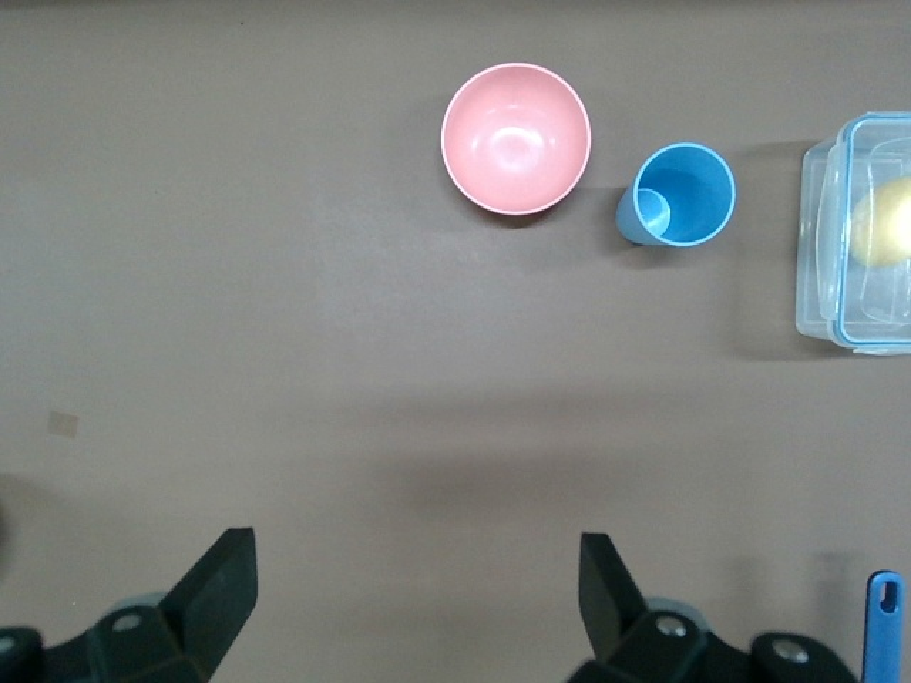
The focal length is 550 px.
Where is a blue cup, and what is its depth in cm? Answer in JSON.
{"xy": [678, 202], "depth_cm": 52.6}
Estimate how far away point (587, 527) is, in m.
0.568
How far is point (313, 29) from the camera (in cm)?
54.0
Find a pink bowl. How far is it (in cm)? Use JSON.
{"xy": [517, 131], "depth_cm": 53.3}
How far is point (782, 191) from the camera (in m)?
0.545
